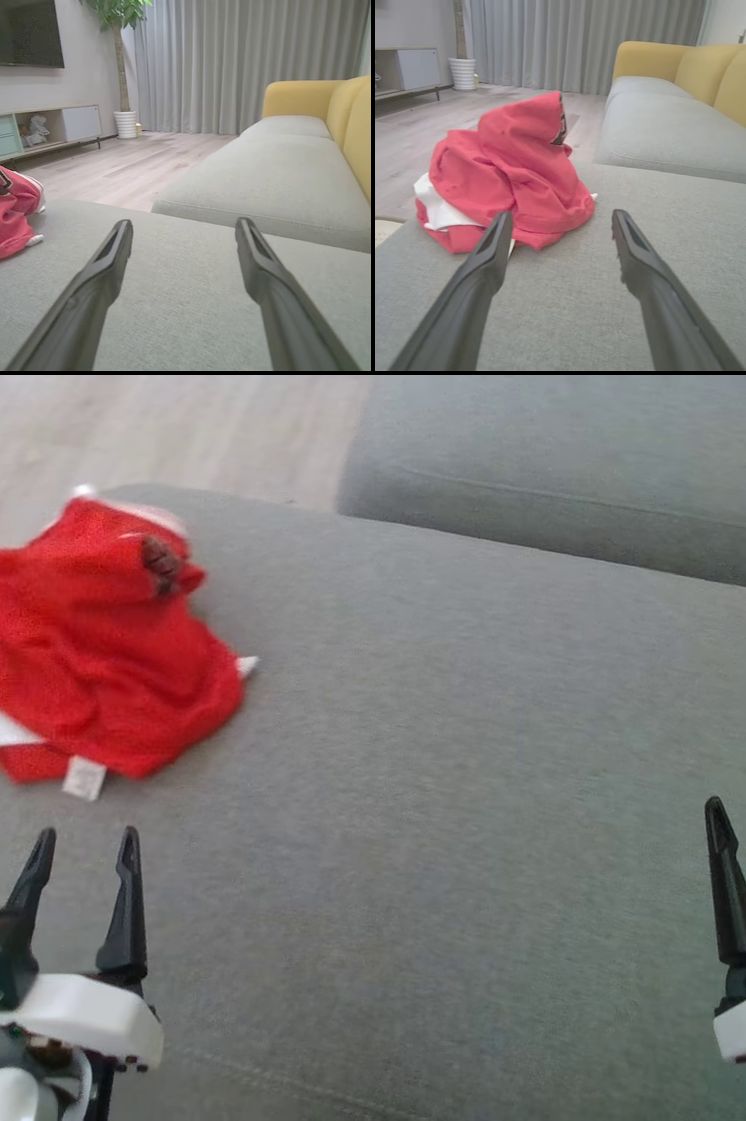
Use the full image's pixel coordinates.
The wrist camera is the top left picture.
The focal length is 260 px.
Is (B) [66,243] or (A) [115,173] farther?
(A) [115,173]

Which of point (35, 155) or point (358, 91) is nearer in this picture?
point (358, 91)

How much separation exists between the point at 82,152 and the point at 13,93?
82.9cm

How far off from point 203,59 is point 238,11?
0.689 meters

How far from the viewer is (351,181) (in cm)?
78.2

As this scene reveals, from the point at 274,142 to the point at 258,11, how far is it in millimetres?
2896

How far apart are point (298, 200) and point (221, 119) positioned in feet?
11.193

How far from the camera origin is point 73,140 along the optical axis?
2669mm

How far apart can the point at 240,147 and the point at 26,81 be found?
2423mm

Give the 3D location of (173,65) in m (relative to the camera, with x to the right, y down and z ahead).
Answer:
(-0.178, -1.763, 3.910)

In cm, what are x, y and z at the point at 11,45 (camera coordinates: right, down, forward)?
(-152.9, -123.0, 225.9)

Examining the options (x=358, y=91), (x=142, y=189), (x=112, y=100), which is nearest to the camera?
(x=358, y=91)

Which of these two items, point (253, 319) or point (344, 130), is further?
point (344, 130)

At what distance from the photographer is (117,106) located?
147.33 inches

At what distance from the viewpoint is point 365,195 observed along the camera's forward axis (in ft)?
2.545

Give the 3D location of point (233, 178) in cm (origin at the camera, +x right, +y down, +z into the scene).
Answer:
(13.8, -1.9, 74.6)

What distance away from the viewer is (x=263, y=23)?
3312 millimetres

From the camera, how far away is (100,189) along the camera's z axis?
1745 millimetres

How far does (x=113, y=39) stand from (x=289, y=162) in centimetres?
350.5

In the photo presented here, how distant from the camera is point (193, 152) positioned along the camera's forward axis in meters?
2.770

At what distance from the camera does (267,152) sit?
1.022 metres

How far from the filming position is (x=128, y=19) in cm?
311.1

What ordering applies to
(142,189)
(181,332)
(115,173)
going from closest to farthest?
(181,332)
(142,189)
(115,173)
